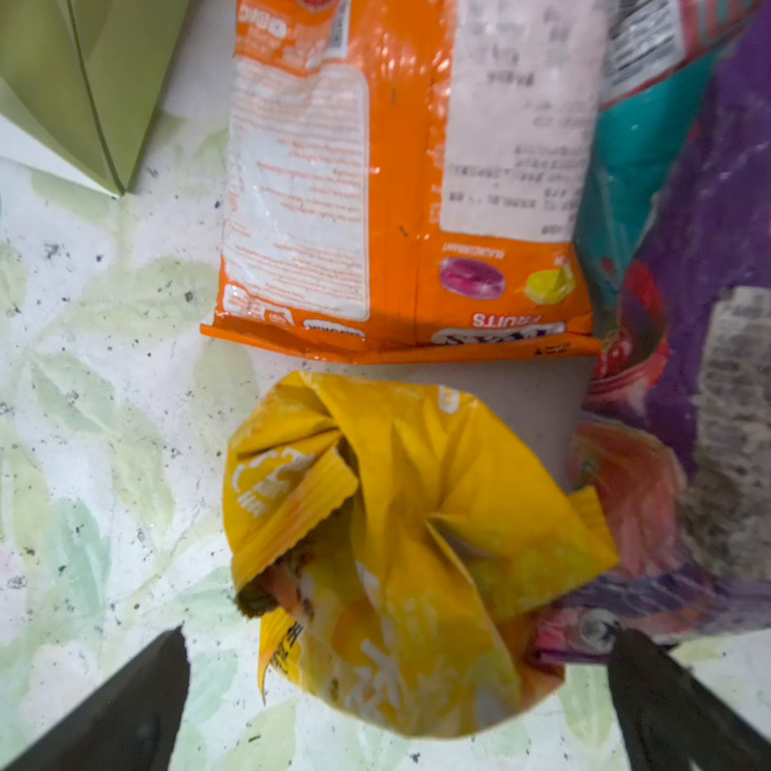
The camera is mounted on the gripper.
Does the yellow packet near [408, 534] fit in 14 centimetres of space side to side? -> yep
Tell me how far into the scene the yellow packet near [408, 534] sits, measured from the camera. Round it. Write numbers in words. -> nine centimetres
